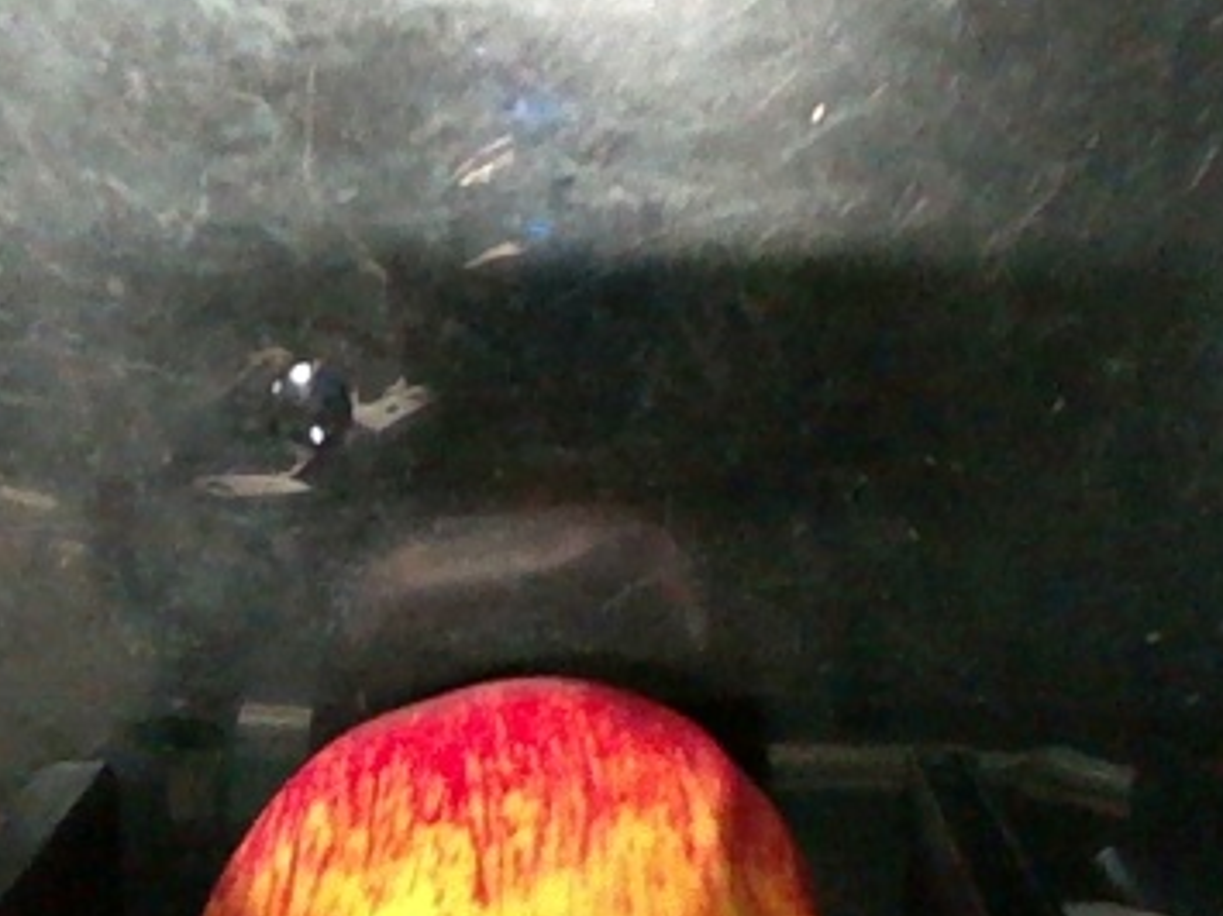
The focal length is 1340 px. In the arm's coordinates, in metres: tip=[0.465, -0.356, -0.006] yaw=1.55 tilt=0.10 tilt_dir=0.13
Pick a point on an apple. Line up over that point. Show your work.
Apple: at (511, 903)
Going straight down, the gripper lands at: (520, 782)
Offset right in the image ≈ 0.002 m
Offset up in the image ≈ 0.018 m (measured parallel to the ground, though from here the point appears below the landing spot)
Image right, in the arm's axes = (cos(yaw), sin(yaw)) = (cos(1.55), sin(1.55)) = (0.021, 1.000)
Image up, in the arm's axes = (-sin(yaw), cos(yaw)) = (-1.000, 0.021)
Move = offset right × image right + offset up × image up = 0.002 × (0.021, 1.000) + 0.018 × (-1.000, 0.021) = (-0.018, 0.002) m
New position = tip + move = (0.465, -0.356) + (-0.018, 0.002) = (0.447, -0.354) m
Distance to move = √((-0.018)² + 0.002²) = 0.018 m
Already lined up (within 0.02 m)? 0.018 < 0.02, so yes
